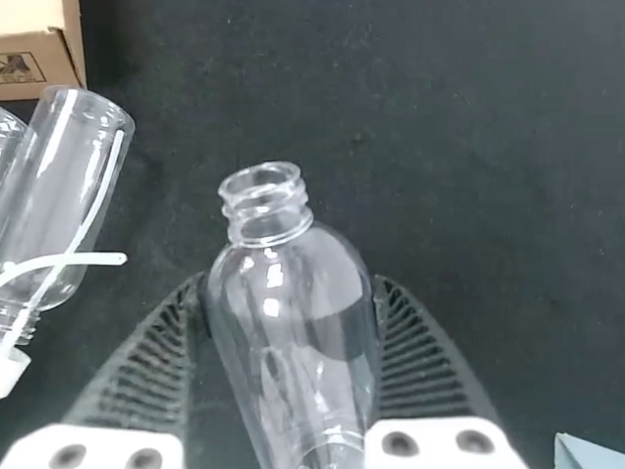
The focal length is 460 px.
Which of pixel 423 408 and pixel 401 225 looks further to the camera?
pixel 401 225

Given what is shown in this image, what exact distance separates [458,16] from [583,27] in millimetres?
97

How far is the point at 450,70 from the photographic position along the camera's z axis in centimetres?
29.6

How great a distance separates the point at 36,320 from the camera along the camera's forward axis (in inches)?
7.45

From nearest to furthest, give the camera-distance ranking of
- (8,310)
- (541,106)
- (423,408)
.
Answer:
(423,408) < (8,310) < (541,106)

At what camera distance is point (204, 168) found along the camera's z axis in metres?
0.243

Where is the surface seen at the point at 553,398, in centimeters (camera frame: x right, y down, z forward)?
(12.8, 8.7, 24.8)

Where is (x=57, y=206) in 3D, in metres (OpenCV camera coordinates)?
(-0.107, -0.012, 0.190)

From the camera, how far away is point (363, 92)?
27.8cm

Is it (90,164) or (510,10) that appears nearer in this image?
(90,164)

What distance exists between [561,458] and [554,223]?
5.09 inches

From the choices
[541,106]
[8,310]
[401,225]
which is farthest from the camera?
[541,106]

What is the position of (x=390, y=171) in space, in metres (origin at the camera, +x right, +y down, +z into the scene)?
(0.045, -0.036, 0.266)

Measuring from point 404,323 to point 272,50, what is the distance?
0.213 metres

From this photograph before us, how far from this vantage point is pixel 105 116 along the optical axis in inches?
7.87

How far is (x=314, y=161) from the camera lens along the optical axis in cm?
25.8

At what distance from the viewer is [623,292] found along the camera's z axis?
0.899 ft

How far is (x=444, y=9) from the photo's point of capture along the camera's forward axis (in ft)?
1.017

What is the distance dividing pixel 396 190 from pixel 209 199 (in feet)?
0.347

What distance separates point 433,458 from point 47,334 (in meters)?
0.191

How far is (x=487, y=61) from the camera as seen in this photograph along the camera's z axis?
11.98 inches

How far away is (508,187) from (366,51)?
121mm

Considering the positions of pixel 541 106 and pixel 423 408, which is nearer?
pixel 423 408
